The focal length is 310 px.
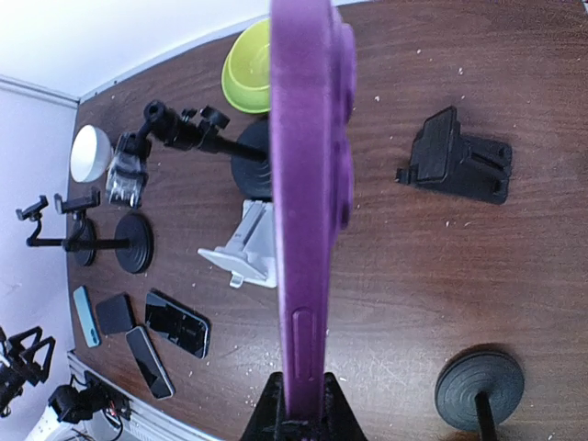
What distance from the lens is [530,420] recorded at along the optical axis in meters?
0.26

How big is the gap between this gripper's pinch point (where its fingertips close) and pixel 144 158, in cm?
19.1

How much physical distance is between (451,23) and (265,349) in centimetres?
51.1

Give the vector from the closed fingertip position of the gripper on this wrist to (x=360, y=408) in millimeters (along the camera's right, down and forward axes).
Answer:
(80, 196, 260)

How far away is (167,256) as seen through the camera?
49.1cm

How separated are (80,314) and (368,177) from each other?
0.73 m

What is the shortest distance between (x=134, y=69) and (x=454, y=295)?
28.49 inches

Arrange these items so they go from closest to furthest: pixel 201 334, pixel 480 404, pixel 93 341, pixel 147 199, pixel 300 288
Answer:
1. pixel 300 288
2. pixel 480 404
3. pixel 201 334
4. pixel 147 199
5. pixel 93 341

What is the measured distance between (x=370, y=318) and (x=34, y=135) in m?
0.90

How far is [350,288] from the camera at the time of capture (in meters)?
0.37

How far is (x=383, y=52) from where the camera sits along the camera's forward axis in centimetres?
35.5

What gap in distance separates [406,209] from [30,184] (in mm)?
878

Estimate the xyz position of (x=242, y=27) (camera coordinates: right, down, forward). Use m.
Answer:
(-0.095, -0.321, 0.452)

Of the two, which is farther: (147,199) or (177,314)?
(147,199)

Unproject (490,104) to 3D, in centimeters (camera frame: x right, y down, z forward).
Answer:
(22.5, -13.3, 30.2)

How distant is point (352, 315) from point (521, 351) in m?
0.22

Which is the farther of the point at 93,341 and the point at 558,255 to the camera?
the point at 93,341

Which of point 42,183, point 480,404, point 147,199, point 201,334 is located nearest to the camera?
point 480,404

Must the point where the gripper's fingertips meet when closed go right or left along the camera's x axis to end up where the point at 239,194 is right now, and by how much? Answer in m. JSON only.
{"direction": "left", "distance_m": 0.085}

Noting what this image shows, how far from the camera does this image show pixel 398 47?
0.35 metres

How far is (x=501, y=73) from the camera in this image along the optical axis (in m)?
0.29

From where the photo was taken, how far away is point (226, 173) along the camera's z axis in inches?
17.50

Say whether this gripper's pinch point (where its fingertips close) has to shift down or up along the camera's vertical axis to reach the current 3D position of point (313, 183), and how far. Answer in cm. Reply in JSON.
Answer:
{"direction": "up", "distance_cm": 5.9}

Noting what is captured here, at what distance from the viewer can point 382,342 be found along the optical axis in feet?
1.14

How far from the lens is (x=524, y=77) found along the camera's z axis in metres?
0.28

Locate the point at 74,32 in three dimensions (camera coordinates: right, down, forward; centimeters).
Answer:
(-42.4, -35.2, 41.1)

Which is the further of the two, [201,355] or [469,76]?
[201,355]
